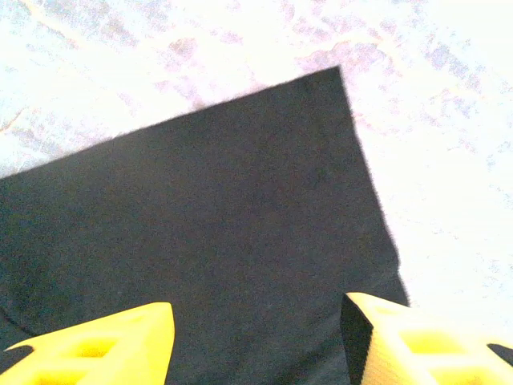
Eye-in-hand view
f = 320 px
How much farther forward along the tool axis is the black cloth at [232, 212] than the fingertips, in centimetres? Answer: ~8.5 centimetres.
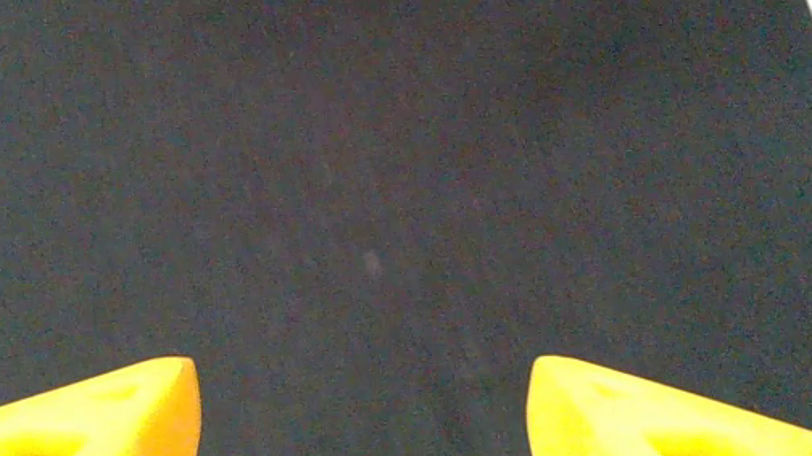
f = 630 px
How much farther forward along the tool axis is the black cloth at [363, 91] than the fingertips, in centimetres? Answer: ~7.1 centimetres.
